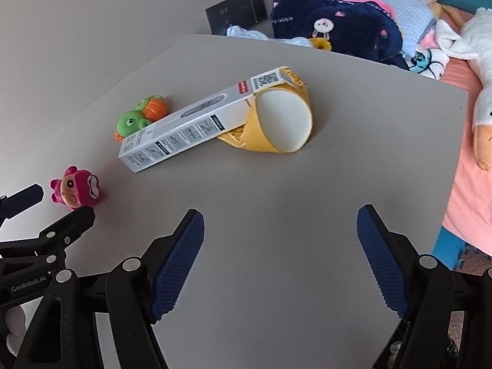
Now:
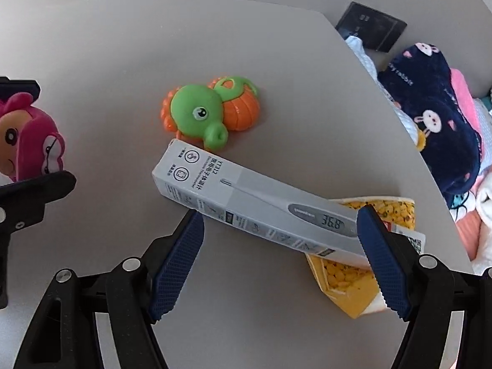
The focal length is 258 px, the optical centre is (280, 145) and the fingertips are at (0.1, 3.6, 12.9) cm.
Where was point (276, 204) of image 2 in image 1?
[175, 120]
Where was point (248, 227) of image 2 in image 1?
[174, 146]
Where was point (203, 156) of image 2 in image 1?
[137, 133]
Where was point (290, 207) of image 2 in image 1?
[181, 115]
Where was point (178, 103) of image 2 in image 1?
[119, 126]
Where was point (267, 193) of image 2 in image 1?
[169, 119]
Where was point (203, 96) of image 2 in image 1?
[129, 114]
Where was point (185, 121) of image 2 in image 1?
[124, 130]
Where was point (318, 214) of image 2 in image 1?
[197, 107]
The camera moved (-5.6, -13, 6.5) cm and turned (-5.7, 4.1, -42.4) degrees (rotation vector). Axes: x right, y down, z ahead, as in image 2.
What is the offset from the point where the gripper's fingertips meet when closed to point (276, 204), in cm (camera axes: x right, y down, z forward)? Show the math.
In image 1: (175, 120)
Lens distortion: small
Corrected for the turn = (175, 120) rotated by (5.7, -4.1, 42.4) degrees = (208, 20)
Disparity in y = 20 − 204 = -184 px
Pixels from centre = 20 − 145 = -125 px
Depth = (focal length × move down − pixels from centre × move ahead) ÷ disparity = (258 × (-13) − (-125) × 6.5) ÷ (-184) = (-3354 − (-812.5)) ÷ (-184) = -2541.5 ÷ (-184) = 13.8 cm
Right of the camera = (x − centre x) × depth ÷ focal length = (276 − 280) × 13.8 ÷ 258 = -0.2 cm
Down from the camera = (y − centre y) × depth ÷ focal length = (204 − 145) × 13.8 ÷ 258 = 3.2 cm
From the fingertips = (right, down, depth) − fingertips = (-0.2, 3.2, 13.8) − (0.1, 3.6, 12.9) = (-0.3, -0.4, 0.9) cm
Would closing now pinch that exact spot? maybe
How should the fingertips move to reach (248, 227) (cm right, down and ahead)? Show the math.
In image 1: (174, 146)
Lens distortion: small
Corrected for the turn = (174, 146) rotated by (5.7, -4.1, 42.4) degrees = (189, 40)
Disparity in y = 40 − 227 = -187 px
Pixels from centre = 40 − 145 = -105 px
Depth = (focal length × move down − pixels from centre × move ahead) ÷ disparity = (258 × (-13) − (-105) × 6.5) ÷ (-187) = (-3354 − (-682.5)) ÷ (-187) = -2671.5 ÷ (-187) = 14.3 cm
Right of the camera ≈ -1.9 cm
Down from the camera ≈ 4.8 cm
From the fingertips = (right, down, depth) − fingertips = (-1.9, 4.8, 14.3) − (0.1, 3.6, 12.9) = (-2.0, 1.2, 1.4) cm
Would closing now pinch that exact spot? maybe
